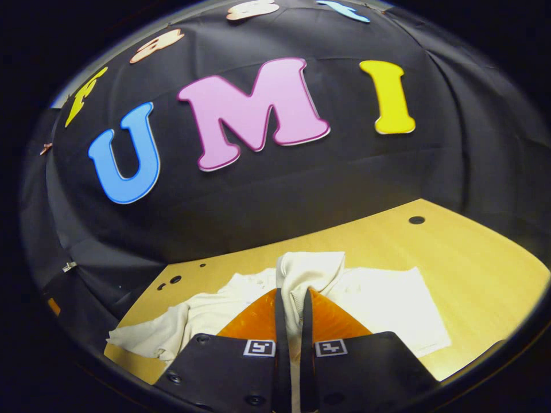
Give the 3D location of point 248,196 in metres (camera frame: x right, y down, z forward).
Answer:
(-0.080, -0.034, 0.546)

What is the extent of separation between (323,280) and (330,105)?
1.633 feet

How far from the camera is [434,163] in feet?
1.635

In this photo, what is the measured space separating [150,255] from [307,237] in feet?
2.072

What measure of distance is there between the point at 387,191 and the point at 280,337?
2.084 feet

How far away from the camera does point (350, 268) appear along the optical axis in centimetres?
35.8

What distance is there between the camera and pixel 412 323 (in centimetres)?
16.0

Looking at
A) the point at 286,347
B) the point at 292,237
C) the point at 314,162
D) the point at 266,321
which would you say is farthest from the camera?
the point at 292,237

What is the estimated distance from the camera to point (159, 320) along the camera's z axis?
12.35 inches

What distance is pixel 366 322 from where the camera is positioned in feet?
0.666

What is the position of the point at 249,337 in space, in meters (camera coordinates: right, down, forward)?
(-0.014, 0.072, 0.068)

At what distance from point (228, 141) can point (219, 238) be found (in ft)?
1.181

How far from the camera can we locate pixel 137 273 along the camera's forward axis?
1.840 feet

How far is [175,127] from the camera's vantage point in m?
0.420

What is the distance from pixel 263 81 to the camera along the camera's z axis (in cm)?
38.8

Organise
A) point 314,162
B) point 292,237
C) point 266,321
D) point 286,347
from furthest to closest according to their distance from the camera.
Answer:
1. point 292,237
2. point 314,162
3. point 266,321
4. point 286,347

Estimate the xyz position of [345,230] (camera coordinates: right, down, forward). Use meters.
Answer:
(0.226, 0.090, 0.563)

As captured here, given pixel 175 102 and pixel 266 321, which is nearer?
pixel 266 321

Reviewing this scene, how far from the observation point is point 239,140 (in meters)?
0.464

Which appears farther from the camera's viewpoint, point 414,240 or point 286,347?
point 414,240

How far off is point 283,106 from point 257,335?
0.516 meters

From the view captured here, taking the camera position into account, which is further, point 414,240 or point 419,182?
point 419,182

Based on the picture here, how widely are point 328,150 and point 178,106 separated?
46.4 cm
